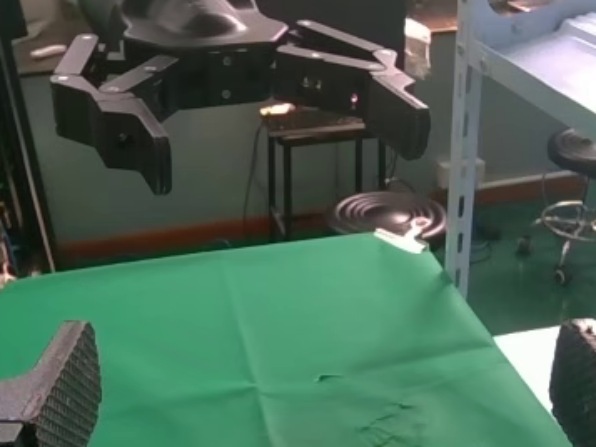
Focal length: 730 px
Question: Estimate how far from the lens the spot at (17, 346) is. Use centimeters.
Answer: 74.3

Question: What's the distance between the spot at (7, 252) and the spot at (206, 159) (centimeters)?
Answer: 84.6

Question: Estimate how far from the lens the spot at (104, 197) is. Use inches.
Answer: 102.3

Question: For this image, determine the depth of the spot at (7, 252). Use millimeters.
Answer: 1969

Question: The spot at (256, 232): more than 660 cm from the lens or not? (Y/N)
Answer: N

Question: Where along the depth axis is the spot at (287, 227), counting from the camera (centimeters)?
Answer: 247.1

